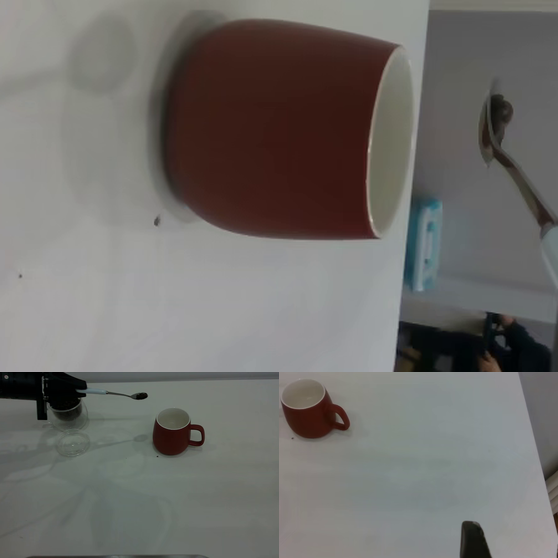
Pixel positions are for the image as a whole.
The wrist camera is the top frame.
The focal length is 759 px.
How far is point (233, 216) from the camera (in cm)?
30.9
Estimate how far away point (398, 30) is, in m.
0.680
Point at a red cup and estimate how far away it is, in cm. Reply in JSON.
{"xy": [275, 130], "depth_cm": 28.9}
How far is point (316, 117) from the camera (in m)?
0.288
